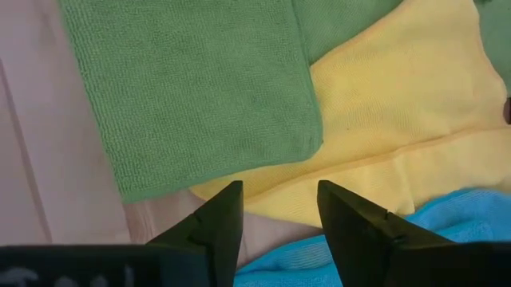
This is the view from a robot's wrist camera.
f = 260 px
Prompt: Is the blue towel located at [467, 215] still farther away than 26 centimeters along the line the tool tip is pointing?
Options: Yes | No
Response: No

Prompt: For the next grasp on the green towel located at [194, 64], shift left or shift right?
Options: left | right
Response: left

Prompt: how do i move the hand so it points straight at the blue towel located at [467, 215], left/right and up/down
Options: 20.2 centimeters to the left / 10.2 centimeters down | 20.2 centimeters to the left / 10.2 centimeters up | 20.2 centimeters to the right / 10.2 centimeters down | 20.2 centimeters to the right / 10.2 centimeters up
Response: 20.2 centimeters to the right / 10.2 centimeters down

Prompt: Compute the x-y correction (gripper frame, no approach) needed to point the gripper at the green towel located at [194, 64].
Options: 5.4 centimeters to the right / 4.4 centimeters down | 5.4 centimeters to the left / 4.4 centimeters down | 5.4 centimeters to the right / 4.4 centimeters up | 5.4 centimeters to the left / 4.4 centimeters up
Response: 5.4 centimeters to the left / 4.4 centimeters up

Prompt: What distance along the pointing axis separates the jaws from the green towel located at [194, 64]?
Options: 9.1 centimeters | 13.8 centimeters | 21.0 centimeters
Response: 9.1 centimeters

